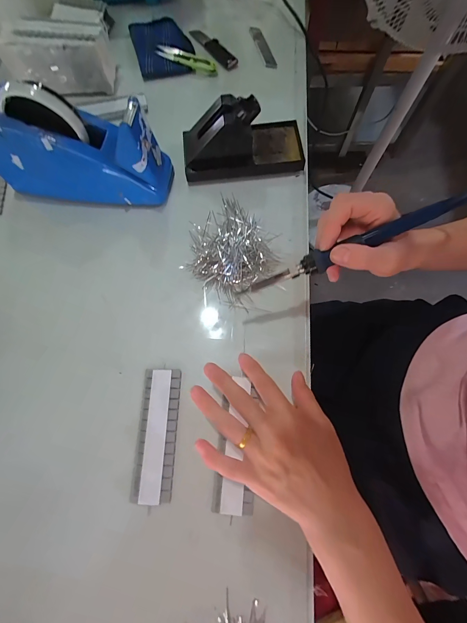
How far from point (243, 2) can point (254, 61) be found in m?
0.153

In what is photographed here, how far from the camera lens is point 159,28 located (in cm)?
45.0

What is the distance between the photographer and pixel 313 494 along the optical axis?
0.214 meters

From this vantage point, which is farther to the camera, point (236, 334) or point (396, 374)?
point (396, 374)

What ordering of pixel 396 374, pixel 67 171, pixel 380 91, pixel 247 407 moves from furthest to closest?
pixel 380 91
pixel 396 374
pixel 67 171
pixel 247 407

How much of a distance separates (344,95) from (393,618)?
136.7cm

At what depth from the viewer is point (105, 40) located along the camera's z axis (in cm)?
40.3

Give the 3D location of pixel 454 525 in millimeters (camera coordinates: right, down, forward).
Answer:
(237, 229, 296)

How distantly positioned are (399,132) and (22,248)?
4.562 ft

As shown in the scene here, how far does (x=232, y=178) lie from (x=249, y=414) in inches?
11.94

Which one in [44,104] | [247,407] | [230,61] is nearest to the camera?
[247,407]

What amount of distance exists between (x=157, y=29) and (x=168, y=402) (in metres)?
0.579

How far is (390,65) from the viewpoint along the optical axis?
2.950 feet

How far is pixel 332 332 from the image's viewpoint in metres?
0.451

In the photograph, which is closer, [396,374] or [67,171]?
[67,171]

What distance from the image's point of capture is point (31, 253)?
35.3 cm

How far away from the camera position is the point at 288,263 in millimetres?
342

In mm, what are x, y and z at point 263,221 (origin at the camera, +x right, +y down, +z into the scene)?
(39, -114, 353)

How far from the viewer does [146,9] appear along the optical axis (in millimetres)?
473

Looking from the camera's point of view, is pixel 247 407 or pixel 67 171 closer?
pixel 247 407

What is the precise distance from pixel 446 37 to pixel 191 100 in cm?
60.9

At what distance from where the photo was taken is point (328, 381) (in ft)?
1.356

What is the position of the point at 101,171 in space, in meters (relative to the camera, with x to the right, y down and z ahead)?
(-0.156, -0.165, 0.326)
